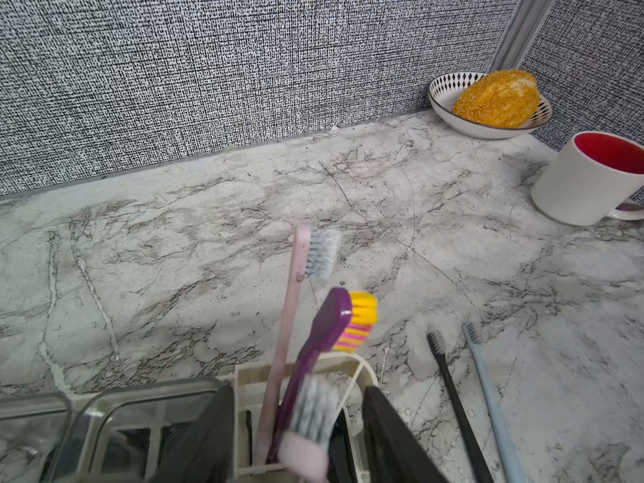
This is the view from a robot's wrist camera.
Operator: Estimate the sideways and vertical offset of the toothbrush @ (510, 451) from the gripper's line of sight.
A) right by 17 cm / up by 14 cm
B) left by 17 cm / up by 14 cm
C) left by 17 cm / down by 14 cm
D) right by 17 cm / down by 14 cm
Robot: D
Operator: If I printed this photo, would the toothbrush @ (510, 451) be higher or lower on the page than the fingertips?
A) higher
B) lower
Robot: B
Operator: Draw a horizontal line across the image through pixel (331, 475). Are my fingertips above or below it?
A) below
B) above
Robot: B
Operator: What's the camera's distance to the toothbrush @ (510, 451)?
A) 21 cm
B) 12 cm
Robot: A
